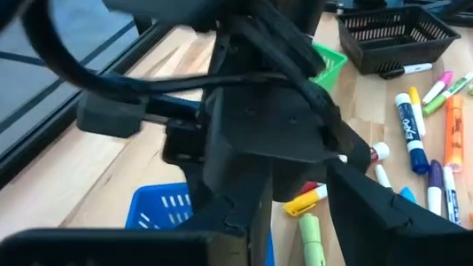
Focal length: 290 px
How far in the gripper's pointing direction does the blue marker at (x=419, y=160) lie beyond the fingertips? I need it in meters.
roughly 0.182 meters
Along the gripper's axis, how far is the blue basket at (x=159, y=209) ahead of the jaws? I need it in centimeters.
roughly 12.1 centimeters
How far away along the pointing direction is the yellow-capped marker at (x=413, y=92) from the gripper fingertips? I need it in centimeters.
roughly 29.2 centimeters
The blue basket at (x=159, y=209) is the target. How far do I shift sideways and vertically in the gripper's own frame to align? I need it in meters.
0.116 meters left, 0.108 meters down
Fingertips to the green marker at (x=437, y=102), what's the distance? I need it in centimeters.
roughly 34.4 centimeters
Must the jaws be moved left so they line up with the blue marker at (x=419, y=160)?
no
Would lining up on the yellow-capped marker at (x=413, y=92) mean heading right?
yes
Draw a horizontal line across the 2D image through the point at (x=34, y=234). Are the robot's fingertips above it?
yes
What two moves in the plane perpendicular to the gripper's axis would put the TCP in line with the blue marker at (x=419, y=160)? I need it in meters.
0.147 meters right, 0.090 meters down
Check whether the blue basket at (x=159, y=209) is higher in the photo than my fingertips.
no
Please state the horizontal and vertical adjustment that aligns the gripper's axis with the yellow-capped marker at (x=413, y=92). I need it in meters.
0.181 meters right, 0.041 meters down
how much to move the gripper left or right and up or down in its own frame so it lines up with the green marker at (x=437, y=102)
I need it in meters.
0.205 meters right, 0.049 meters down
